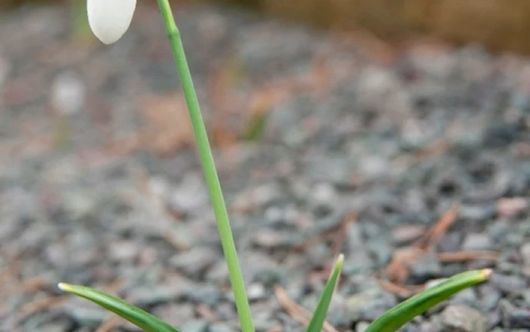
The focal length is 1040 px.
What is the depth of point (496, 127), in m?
0.454
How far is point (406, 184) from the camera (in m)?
0.432
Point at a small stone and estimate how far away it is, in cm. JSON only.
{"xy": [154, 295], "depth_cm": 36.8}
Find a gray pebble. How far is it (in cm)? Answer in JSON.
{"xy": [194, 260], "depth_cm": 40.0}
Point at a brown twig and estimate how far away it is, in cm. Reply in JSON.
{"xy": [467, 256], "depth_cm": 35.9}
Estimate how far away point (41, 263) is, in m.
0.419
